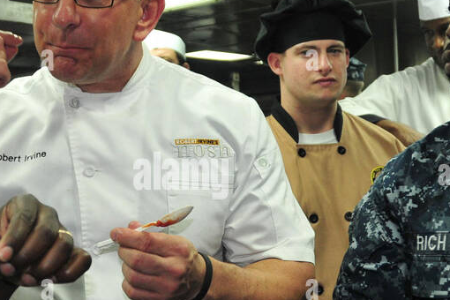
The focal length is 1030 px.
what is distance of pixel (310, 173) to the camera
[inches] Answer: ~79.7 in
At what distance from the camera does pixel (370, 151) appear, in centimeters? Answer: ~208.7 cm
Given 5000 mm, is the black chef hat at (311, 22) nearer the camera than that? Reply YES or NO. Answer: YES
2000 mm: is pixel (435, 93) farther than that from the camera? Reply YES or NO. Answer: YES
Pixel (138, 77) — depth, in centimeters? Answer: ~151.4 cm
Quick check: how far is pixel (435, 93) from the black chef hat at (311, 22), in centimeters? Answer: ~74.7 cm
